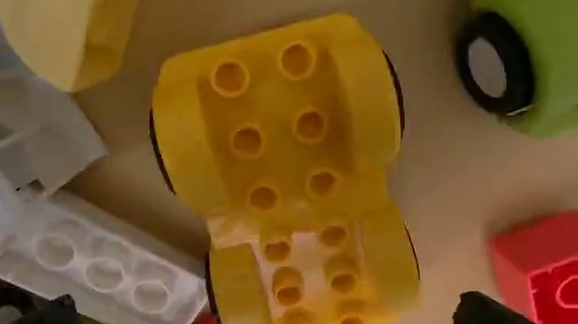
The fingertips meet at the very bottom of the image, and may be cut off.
L/R offset to the white studded brick seen at <101, 270> from the tips (millimeters)? Answer in JSON. Use signs: + is right.
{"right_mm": -52}
I need the approach-axis distance from the fingertips to the white studded brick seen at <101, 270>. Report lengths in millimeters. Answer in JSON.
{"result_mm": 25}
